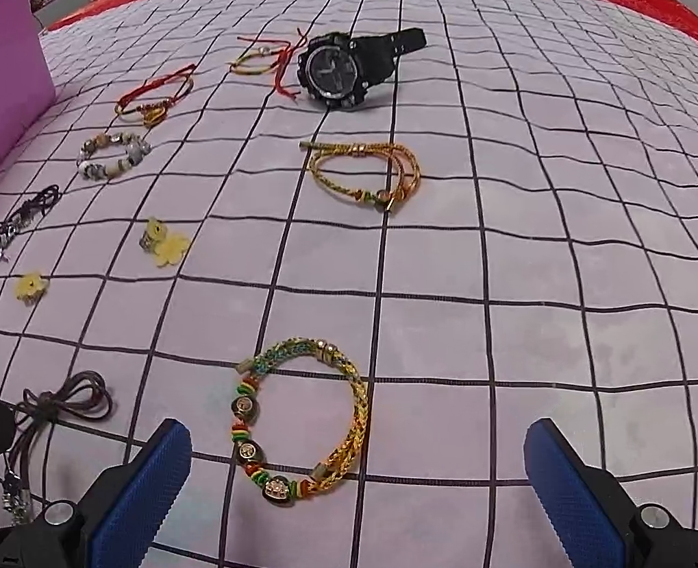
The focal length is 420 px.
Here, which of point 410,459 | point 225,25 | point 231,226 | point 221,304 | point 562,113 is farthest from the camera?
point 225,25

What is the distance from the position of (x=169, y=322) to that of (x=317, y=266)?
0.073 meters

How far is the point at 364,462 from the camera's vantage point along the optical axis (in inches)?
5.55

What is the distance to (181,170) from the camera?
24.3cm

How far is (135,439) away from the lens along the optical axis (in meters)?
0.148

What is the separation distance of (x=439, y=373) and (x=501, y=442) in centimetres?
3.7

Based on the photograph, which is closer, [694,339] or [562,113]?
[694,339]

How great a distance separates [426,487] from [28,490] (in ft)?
0.586

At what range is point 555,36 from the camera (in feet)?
1.236

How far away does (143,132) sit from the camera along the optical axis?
286 millimetres

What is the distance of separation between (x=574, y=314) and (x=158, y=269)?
0.653 feet

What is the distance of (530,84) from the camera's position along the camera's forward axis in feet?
0.949

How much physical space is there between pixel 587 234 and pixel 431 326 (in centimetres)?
10.5

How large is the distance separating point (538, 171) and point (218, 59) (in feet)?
0.991

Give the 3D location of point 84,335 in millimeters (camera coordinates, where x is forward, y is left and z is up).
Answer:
(177, 130, -23)

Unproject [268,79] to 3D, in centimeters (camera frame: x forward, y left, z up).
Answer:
(31.1, 6.5, 16.7)

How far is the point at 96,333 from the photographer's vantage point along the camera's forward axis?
178mm

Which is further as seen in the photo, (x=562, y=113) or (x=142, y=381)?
(x=562, y=113)

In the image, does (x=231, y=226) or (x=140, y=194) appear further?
(x=140, y=194)

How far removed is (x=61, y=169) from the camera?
270mm

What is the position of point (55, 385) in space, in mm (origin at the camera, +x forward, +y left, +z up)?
(162, 142, -45)

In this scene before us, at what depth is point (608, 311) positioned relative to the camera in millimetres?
168

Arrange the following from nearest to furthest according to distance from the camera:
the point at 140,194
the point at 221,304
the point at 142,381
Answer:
the point at 142,381, the point at 221,304, the point at 140,194
